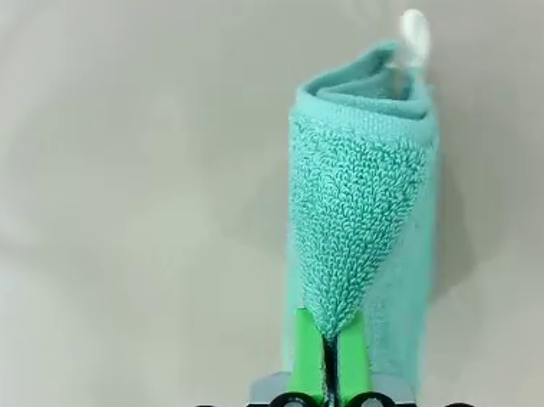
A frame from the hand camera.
<question>Is pixel (528,308) nearer than 7 inches to the camera or not? Answer yes or no.</question>
<answer>no</answer>
<question>Please report the distance between the lens and pixel (256,63).</question>
<answer>12.8 inches</answer>
<question>Work out how much farther pixel (58,397) lies from the camera than pixel (276,146) does.</question>
<answer>5.2 inches</answer>
<question>What's the range from the camera to pixel (205,403)?</question>
<answer>15.9 inches</answer>
<question>How far is pixel (58,397) away from pixel (256,63)?</question>
<answer>14.8 inches</answer>
<question>Depth of pixel (279,32) from the viewer?</question>
<answer>12.4 inches</answer>
<question>What's the camera's distance to pixel (170,30)?</question>
<answer>13.3 inches</answer>
<question>Estimate, in the real 3D scene, the distance from pixel (279,32) to pixel (528,308).</question>
<answer>9.4 inches</answer>
